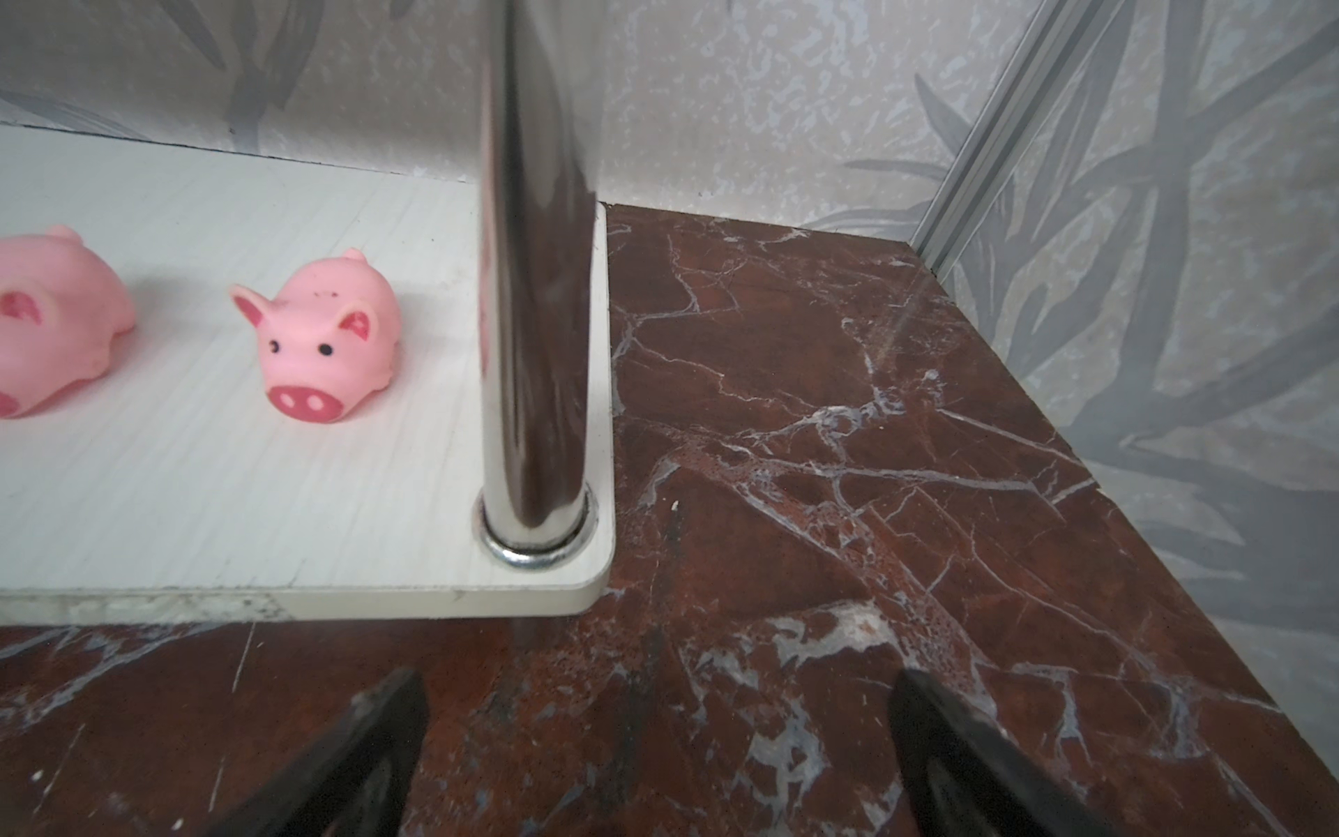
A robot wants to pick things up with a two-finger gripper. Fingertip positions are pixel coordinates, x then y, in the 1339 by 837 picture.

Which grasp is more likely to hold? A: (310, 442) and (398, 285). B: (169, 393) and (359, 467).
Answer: A

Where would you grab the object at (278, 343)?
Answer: [[146, 425], [474, 303]]

